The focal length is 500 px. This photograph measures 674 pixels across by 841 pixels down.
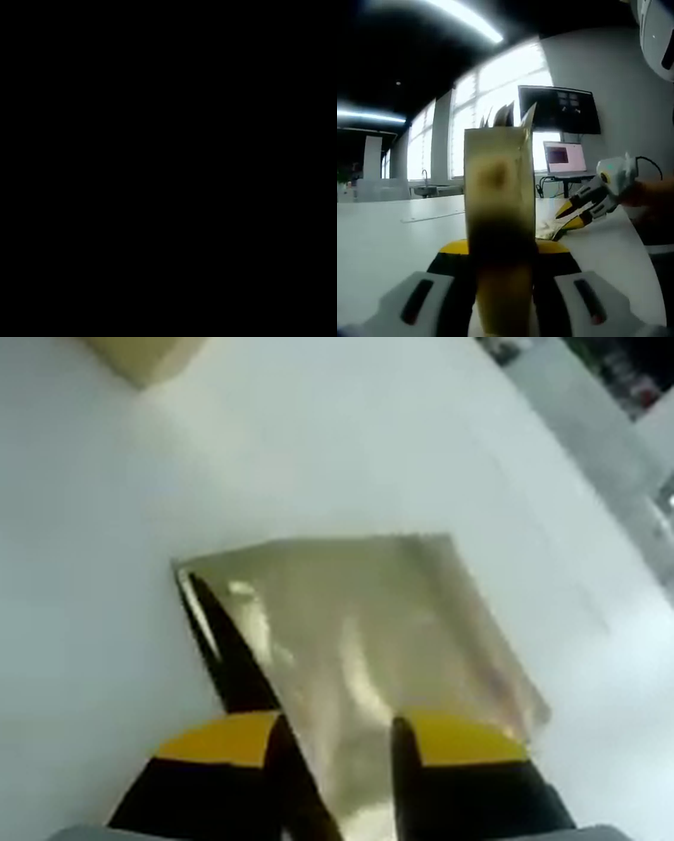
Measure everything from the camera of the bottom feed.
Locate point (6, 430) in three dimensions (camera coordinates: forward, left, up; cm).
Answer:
(12.7, 10.4, 4.4)

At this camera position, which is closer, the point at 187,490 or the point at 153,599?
the point at 153,599

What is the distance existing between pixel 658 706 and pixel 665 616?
1.409 feet

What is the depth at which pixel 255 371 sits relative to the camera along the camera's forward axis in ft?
0.836

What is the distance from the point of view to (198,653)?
14.4 cm

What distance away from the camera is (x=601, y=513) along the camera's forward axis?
836 mm

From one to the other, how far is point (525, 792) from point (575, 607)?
0.371 m

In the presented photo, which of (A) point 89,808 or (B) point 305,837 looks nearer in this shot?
(A) point 89,808

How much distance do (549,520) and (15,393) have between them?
50.3 centimetres

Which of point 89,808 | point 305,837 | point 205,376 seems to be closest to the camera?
point 89,808

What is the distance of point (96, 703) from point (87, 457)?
8.3 cm

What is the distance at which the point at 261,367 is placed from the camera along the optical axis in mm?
262

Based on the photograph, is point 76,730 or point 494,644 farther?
point 494,644

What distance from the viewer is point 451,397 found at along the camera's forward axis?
1.710 ft

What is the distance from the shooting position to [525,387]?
1.097m

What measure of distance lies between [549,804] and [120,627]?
0.367ft

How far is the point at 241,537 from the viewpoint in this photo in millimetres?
182

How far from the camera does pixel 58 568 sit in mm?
124

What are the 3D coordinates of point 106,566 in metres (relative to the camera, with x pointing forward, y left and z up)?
(0.136, 0.066, 0.004)

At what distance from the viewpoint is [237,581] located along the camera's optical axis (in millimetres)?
162

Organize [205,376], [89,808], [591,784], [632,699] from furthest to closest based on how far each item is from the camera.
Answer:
[632,699] → [591,784] → [205,376] → [89,808]

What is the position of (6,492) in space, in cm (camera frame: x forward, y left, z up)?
(12.0, 9.4, 2.3)

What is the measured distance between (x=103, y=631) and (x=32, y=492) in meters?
0.046
